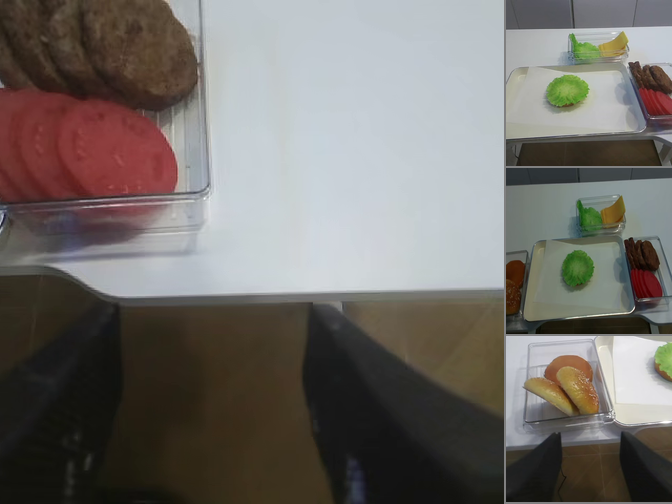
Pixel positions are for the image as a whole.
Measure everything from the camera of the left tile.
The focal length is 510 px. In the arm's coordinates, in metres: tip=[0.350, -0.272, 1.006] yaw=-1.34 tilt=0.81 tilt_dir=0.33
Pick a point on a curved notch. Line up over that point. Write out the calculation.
Curved notch: pixel (87, 289)
Spot straight below the gripper: (264, 455)
Offset right in the picture ≈ -0.105 m
Offset up in the picture ≈ 0.082 m
Picture right, in the arm's axes = (cos(yaw), sin(yaw)) = (cos(-1.34), sin(-1.34)) = (0.229, -0.973)
Picture up, in the arm's axes = (-sin(yaw), cos(yaw)) = (0.973, 0.229)
Move = offset right * picture right + offset up * picture up = -0.105 * (0.229, -0.973) + 0.082 * (0.973, 0.229) = (0.056, 0.121) m
Goal = tip + move = (0.350, -0.272) + (0.056, 0.121) = (0.406, -0.151) m
Distance to move = sqrt(0.056^2 + 0.121^2) = 0.133 m
Lined up before the move (within 0.02 m)? 0.133 >= 0.02, so no
